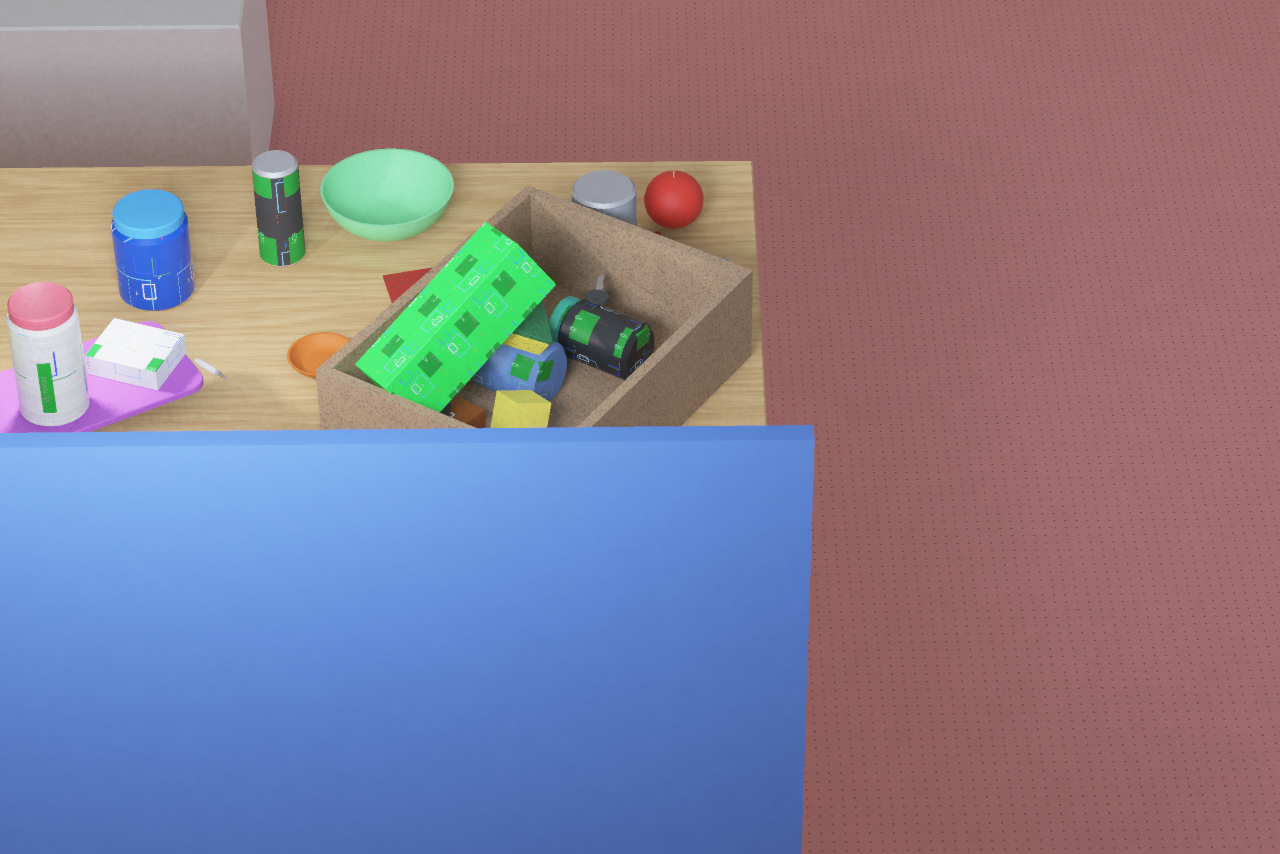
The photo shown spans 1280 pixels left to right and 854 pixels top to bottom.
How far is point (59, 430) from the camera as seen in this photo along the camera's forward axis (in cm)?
372.2

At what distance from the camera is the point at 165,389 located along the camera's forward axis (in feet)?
12.378

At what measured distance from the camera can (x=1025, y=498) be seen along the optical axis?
16.172 ft

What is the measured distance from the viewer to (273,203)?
409.0cm

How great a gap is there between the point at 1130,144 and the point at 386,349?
2086 millimetres

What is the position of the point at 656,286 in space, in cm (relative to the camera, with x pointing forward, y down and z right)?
(402.2, -15.8, 1.9)

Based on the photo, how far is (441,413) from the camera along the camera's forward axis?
375.1 centimetres

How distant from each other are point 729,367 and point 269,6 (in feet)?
7.045

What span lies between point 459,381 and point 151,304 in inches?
17.99

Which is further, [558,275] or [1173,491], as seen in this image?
[1173,491]

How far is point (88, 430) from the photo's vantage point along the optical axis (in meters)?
3.728

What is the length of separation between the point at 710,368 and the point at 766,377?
1.209 m

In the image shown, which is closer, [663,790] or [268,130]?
[663,790]

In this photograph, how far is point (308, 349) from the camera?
158.39 inches

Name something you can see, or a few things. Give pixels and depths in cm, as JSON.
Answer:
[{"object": "can", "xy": [278, 208], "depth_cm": 409.5}]

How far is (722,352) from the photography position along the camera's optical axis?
3947mm

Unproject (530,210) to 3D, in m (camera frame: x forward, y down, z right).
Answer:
(4.067, -0.246, -0.124)

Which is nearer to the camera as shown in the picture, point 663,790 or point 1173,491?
point 663,790
